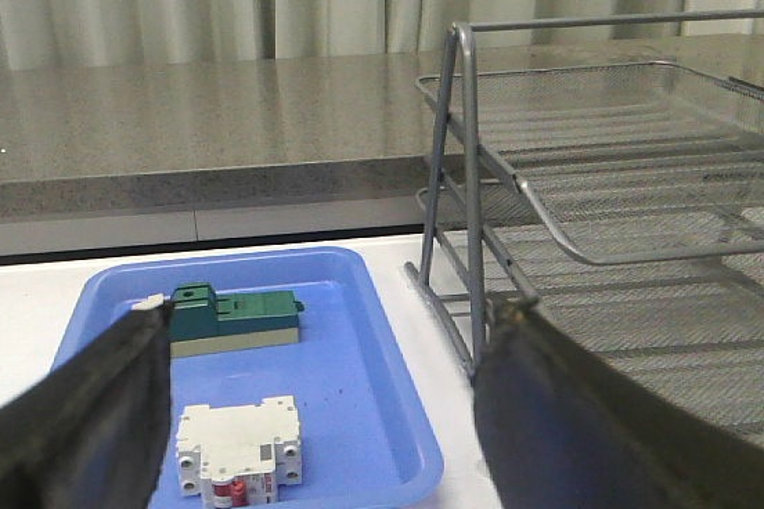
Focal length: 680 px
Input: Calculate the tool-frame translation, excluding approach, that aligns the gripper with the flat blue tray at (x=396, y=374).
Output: 5.9 centimeters right, 22.2 centimeters down
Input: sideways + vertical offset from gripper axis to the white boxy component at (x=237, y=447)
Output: 4.8 centimeters left, 22.1 centimeters down
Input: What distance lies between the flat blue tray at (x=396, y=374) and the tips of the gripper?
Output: 39.2 centimeters
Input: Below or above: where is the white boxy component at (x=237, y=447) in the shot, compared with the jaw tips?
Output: below
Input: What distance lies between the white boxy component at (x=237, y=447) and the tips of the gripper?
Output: 33.2 centimeters
